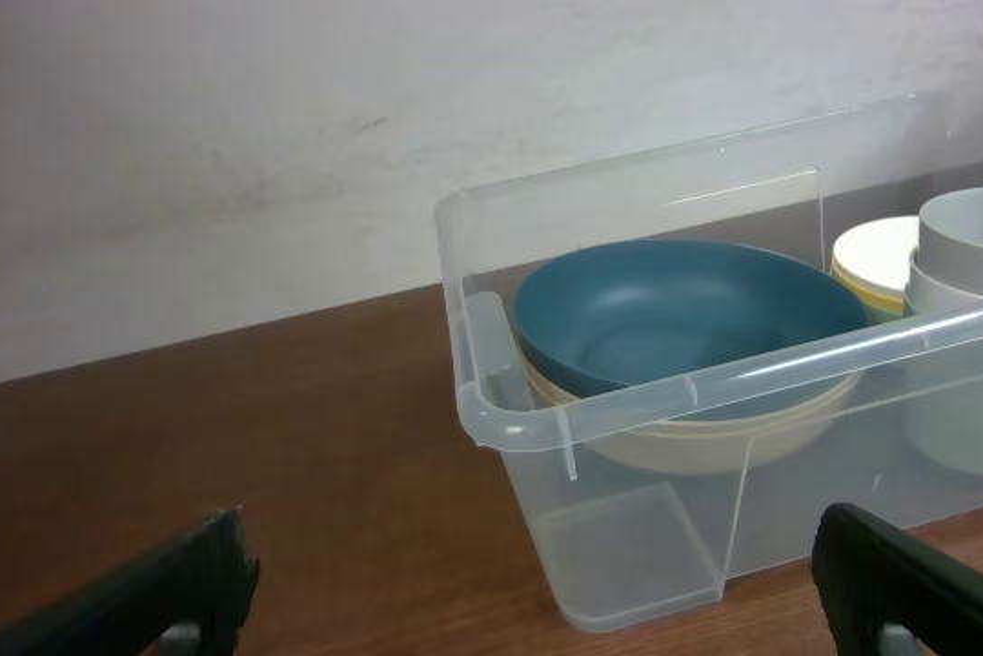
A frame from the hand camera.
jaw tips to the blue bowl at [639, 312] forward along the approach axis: 31.7 cm
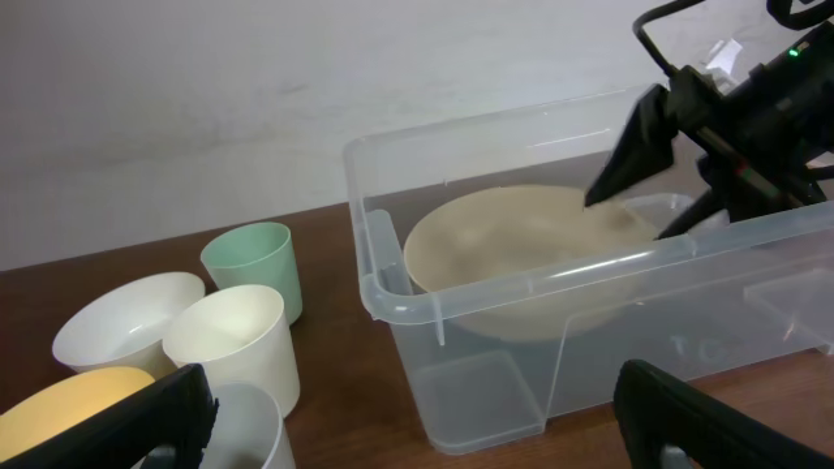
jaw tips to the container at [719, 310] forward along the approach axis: 13.4 cm
